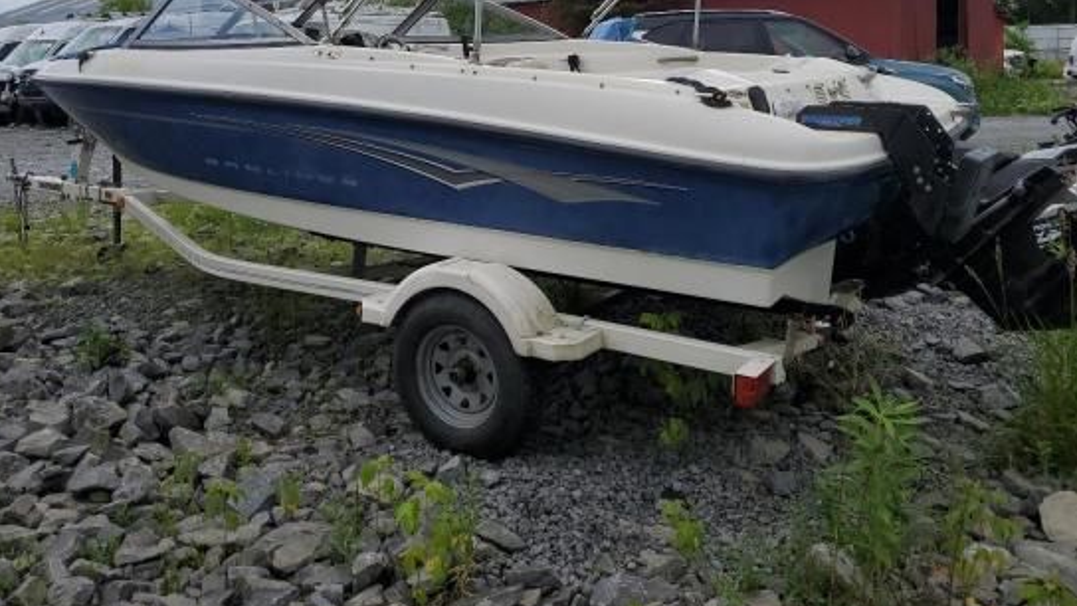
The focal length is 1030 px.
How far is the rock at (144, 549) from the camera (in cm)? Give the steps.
Edge pixels: (113, 560), (174, 541)
True size ≈ 19.2 cm
Apparent size = √((174 - 113)² + (560 - 541)²) = 64 px
Distance = focal length · true size / apparent size = 1030 · 19.2 / 64 = 309.0 cm
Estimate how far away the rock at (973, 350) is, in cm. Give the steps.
Edge pixels: (953, 341), (988, 360)
True size ≈ 19.2 cm
Apparent size = √((988 - 953)² + (360 - 341)²) = 40 px
Distance = focal length · true size / apparent size = 1030 · 19.2 / 40 = 494.4 cm
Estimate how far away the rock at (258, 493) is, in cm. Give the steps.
Edge pixels: (253, 467), (253, 515)
True size ≈ 16.2 cm
Apparent size = 515 - 467 = 48 px
Distance = focal length · true size / apparent size = 1030 · 16.2 / 48 = 347.6 cm
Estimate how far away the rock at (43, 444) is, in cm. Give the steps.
Edge pixels: (19, 454), (62, 433)
True size ≈ 17.5 cm
Apparent size = √((62 - 19)² + (454 - 433)²) = 48 px
Distance = focal length · true size / apparent size = 1030 · 17.5 / 48 = 375.5 cm
